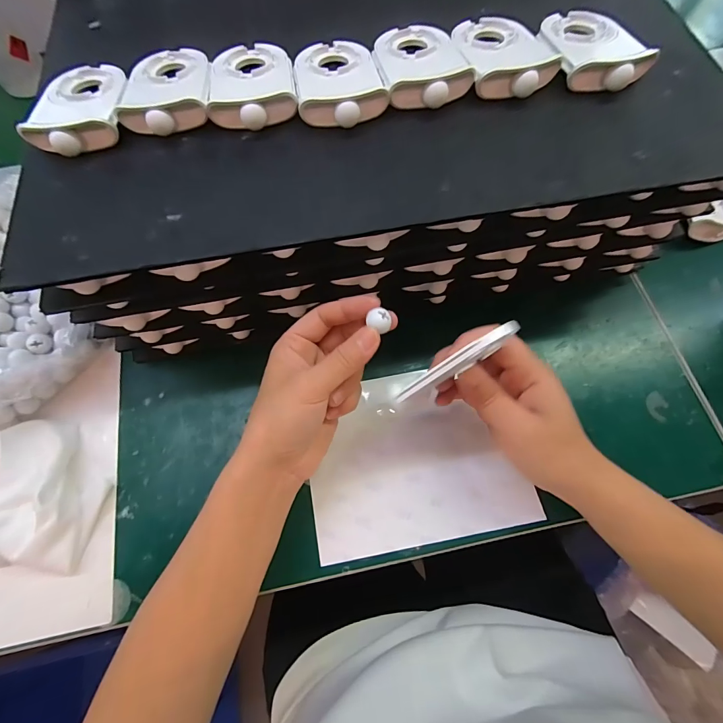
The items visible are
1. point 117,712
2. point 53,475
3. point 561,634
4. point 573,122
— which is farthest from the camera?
point 561,634

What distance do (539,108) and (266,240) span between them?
0.206 metres

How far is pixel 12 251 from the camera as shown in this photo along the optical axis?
220 millimetres

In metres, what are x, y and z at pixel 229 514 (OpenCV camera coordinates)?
(-0.081, 0.094, 0.227)

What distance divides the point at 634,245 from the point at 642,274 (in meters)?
0.065

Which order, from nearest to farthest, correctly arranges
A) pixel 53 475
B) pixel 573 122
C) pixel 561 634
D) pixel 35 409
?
1. pixel 573 122
2. pixel 53 475
3. pixel 35 409
4. pixel 561 634

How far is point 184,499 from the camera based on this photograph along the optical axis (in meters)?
0.296

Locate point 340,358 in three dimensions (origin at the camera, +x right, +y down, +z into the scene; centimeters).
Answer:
(-1.3, -0.2, 23.1)

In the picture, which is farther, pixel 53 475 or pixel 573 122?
pixel 53 475

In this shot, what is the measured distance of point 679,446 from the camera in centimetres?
30.1

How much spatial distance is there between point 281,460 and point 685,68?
1.273 ft

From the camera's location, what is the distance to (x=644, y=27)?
28.2 centimetres

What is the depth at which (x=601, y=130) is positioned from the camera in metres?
0.247

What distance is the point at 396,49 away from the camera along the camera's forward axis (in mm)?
265

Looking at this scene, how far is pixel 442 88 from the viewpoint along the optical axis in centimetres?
23.8

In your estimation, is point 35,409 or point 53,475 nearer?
point 53,475

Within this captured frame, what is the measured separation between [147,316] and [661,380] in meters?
0.428

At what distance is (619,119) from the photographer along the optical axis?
0.252m

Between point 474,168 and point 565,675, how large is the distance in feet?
1.338

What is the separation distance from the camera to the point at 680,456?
0.298 m

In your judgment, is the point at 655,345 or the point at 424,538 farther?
the point at 655,345

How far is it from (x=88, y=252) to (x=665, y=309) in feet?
1.530

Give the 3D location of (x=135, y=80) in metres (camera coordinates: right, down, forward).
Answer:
(-0.158, -0.197, 0.260)
